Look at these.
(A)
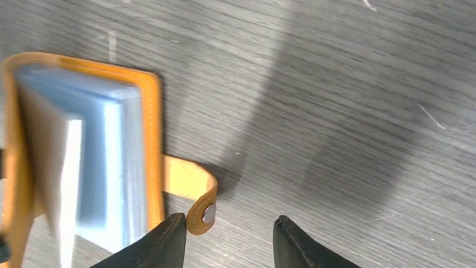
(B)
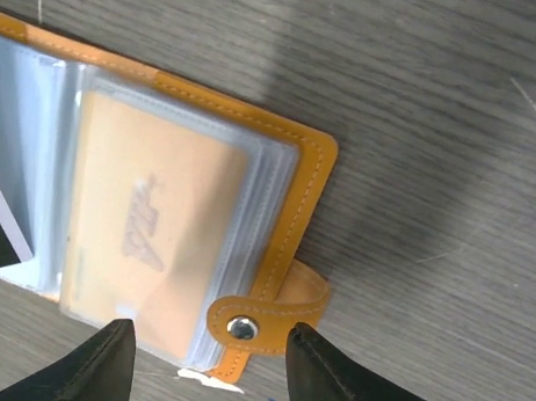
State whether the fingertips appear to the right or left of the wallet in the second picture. right
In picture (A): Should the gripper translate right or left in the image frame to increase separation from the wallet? right
